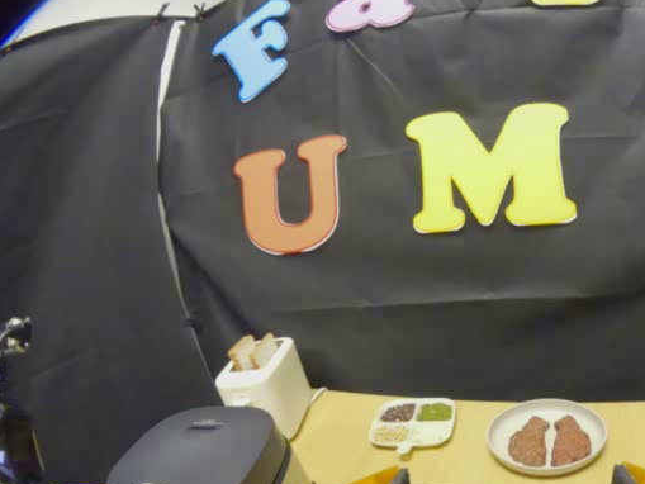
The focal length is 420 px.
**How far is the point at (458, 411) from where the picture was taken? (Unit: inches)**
I'd estimate 27.3 inches.

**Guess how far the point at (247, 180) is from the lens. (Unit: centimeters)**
103.9 centimeters, roughly.

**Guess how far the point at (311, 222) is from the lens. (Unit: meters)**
Estimated at 0.992 meters.

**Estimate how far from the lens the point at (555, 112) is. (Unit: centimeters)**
Close to 73.3 centimeters.

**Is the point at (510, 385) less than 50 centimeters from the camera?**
nope

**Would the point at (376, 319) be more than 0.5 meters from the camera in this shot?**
yep

